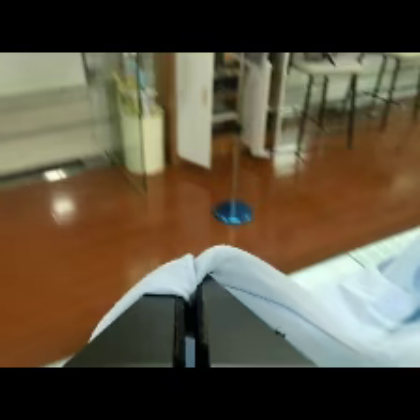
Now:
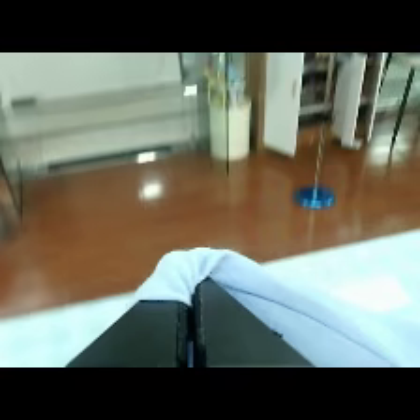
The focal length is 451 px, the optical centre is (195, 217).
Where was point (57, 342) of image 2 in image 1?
out of view
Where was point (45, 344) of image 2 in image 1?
out of view
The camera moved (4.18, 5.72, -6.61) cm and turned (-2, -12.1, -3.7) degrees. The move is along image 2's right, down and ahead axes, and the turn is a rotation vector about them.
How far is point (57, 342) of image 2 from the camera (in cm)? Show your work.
Same point in image 1: out of view, so can't triangulate
Estimated depth ≈ 92.1 cm
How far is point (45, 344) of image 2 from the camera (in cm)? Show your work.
Same point in image 1: out of view, so can't triangulate
Estimated depth ≈ 91.8 cm
